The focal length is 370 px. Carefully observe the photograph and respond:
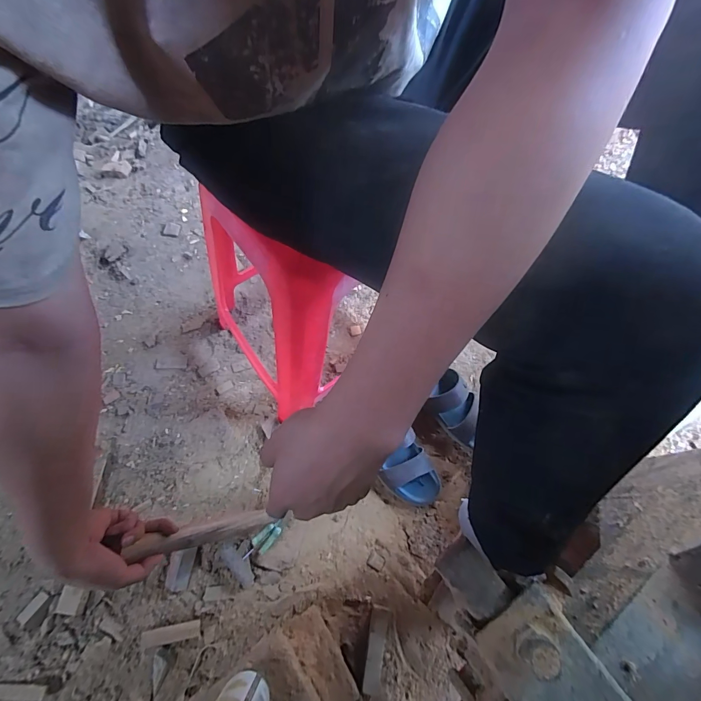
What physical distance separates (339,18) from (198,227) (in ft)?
2.988

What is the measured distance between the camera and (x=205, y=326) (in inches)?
35.02

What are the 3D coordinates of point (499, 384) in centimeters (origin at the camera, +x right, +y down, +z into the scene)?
(12.1, 2.7, 30.4)

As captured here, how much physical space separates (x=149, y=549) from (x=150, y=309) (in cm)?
58.9

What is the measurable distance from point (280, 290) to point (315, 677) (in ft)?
1.970

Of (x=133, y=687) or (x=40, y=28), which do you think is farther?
(x=133, y=687)

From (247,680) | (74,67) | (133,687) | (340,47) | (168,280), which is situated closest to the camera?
(74,67)

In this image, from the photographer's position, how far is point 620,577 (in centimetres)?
39.3

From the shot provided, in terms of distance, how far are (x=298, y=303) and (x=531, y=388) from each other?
298 millimetres

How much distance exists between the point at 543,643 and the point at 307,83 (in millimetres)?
402

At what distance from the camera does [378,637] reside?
0.622 m

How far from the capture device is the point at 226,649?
649mm

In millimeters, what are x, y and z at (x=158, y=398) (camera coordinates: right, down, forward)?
(-416, 104, 808)

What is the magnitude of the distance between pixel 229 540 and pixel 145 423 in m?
0.301

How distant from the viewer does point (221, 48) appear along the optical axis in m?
0.200

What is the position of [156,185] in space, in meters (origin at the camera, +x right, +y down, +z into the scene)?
(-0.552, -0.470, 1.062)

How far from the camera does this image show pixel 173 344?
2.847 ft

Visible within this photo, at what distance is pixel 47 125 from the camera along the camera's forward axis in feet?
0.608

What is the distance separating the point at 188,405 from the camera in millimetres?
810

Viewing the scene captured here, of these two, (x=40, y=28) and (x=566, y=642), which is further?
(x=566, y=642)

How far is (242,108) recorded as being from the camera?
0.236m

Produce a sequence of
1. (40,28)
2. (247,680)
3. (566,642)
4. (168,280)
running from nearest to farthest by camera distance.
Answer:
(40,28)
(566,642)
(247,680)
(168,280)
